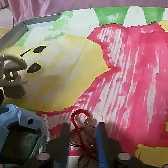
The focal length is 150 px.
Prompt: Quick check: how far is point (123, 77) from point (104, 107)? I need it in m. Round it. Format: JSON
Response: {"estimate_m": 0.04}

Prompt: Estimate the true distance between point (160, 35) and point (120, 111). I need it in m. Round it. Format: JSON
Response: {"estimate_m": 0.13}

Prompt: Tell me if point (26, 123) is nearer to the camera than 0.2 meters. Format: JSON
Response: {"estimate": true}

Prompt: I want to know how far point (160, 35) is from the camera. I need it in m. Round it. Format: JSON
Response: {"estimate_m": 0.19}

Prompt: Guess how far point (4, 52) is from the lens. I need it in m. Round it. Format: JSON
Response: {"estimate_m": 0.26}

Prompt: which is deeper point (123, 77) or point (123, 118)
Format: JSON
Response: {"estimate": "point (123, 77)"}

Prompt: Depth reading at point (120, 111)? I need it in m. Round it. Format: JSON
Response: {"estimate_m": 0.14}

